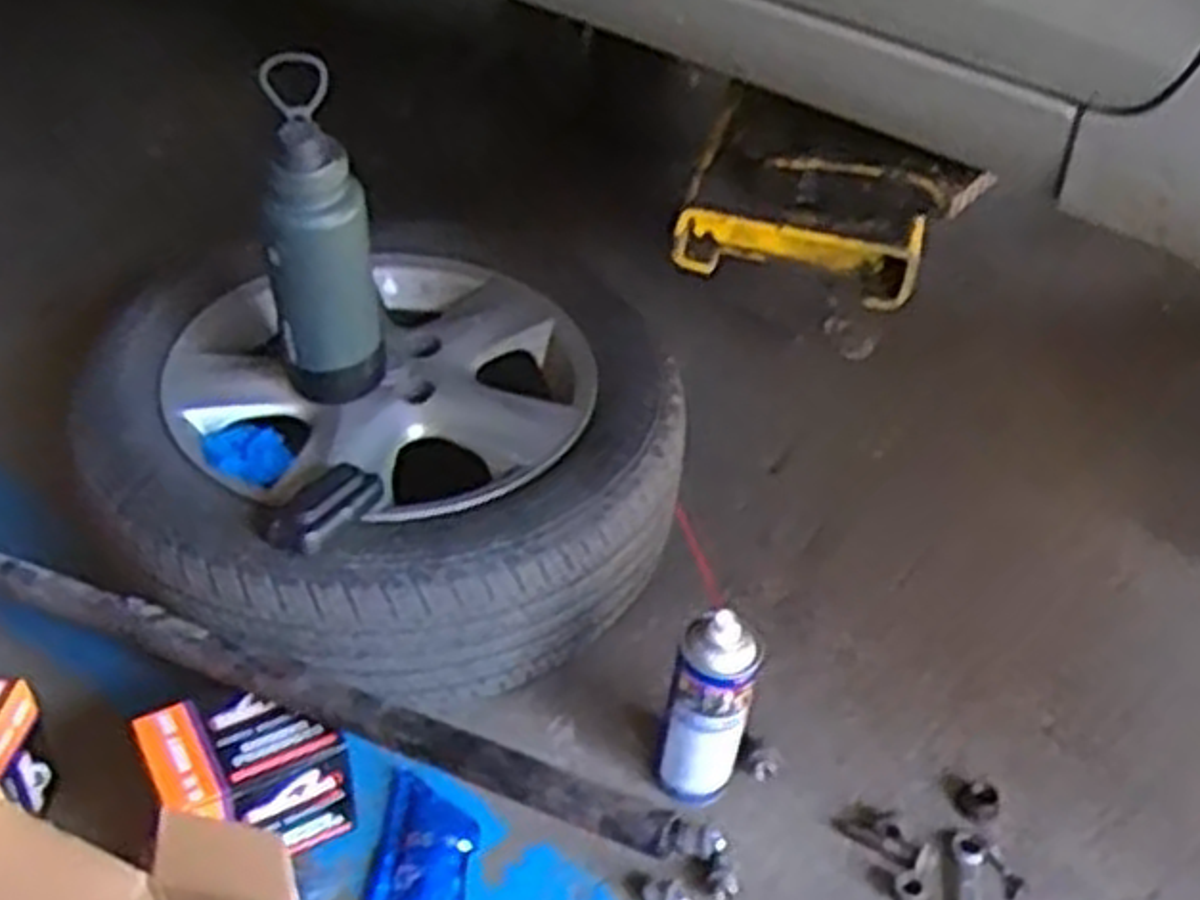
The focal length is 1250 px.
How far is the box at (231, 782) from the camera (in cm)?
100.9
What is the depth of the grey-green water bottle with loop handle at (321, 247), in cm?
111.7
